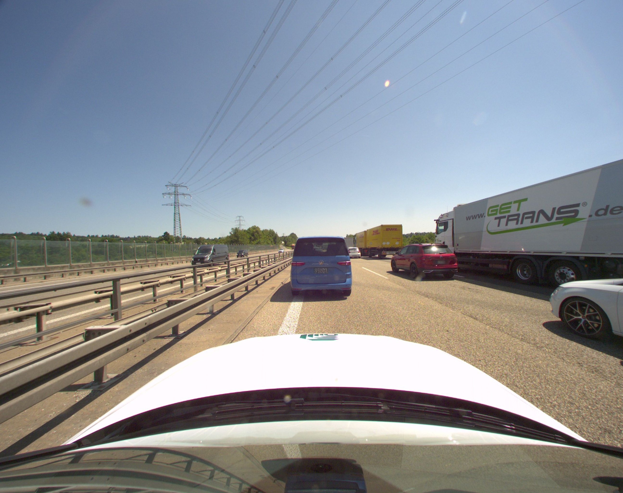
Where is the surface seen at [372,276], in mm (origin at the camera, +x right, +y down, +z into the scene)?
(2886, 1562, 11875)

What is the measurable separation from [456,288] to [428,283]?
121 cm

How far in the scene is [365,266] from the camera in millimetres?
18216

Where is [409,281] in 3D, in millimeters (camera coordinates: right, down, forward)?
(4049, 1544, 10069)

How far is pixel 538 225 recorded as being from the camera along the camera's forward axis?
825cm

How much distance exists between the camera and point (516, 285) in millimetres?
8563

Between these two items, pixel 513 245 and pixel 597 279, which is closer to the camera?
pixel 597 279

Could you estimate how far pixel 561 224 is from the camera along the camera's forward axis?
293 inches

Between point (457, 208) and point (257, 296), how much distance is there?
1175 centimetres

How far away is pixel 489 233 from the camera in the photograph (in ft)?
34.4

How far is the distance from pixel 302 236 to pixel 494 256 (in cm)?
991

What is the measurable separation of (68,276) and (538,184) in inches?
1327

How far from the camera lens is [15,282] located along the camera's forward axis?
59.3 feet

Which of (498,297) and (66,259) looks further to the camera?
(66,259)

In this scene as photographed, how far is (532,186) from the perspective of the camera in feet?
27.6

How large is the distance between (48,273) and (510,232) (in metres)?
32.1

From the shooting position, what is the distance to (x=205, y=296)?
13.6 ft

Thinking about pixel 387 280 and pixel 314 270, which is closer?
pixel 314 270

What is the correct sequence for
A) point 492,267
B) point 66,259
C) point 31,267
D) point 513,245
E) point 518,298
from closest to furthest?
1. point 518,298
2. point 513,245
3. point 492,267
4. point 31,267
5. point 66,259

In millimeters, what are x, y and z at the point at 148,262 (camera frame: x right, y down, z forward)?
(-23646, 2478, 32941)

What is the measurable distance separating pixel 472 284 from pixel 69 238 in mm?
32890

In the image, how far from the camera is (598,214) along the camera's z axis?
6.51m

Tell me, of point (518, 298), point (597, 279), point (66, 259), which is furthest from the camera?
point (66, 259)
